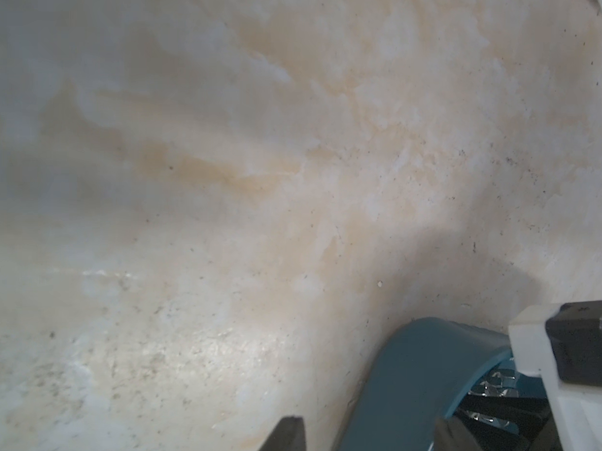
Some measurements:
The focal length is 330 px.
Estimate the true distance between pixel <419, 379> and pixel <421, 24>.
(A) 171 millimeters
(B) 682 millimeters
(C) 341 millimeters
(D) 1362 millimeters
A
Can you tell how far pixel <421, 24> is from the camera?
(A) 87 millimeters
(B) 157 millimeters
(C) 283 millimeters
B
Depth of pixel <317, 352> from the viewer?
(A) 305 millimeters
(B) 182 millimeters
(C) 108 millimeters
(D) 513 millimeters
B
